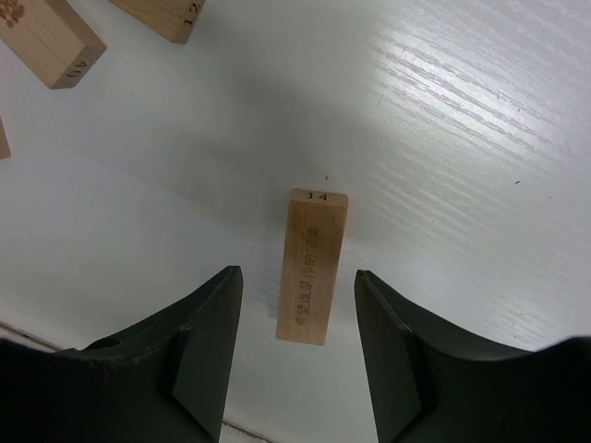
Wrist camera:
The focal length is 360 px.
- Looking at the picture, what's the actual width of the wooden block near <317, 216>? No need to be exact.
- Approx. 1 inch
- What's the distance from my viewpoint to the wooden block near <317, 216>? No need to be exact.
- Approx. 6 inches
